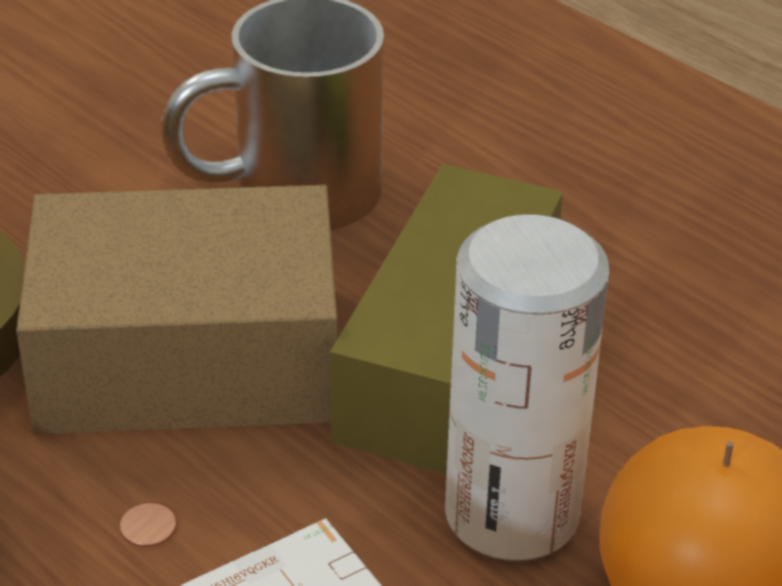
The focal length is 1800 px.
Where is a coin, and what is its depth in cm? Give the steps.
Location: (148, 524)
Endpoints: (120, 525), (175, 525)
Apparent size = 175 - 120 = 55 px
Real size: about 2.1 cm
Depth = focal length * real size / apparent size = 1800 * 2.1 / 55 = 68.7 cm
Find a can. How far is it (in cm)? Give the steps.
Location: (523, 384)
Endpoints: (451, 384), (594, 391)
Apparent size = sqrt((594 - 451)^2 + (391 - 384)^2) = 143 px
Real size: about 5.2 cm
Depth = focal length * real size / apparent size = 1800 * 5.2 / 143 = 65.5 cm
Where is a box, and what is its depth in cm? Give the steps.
Location: (178, 309)
Endpoints: (19, 315), (334, 302)
Apparent size = sqrt((334 - 19)^2 + (315 - 302)^2) = 315 px
Real size: about 12.5 cm
Depth = focal length * real size / apparent size = 1800 * 12.5 / 315 = 71.4 cm
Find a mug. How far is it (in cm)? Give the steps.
Location: (297, 106)
Endpoints: (163, 114), (381, 114)
Apparent size = 381 - 163 = 218 px
Real size: about 10.0 cm
Depth = focal length * real size / apparent size = 1800 * 10.0 / 218 = 82.6 cm
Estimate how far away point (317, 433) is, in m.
0.75
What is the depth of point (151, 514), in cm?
70.9
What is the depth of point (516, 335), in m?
0.62
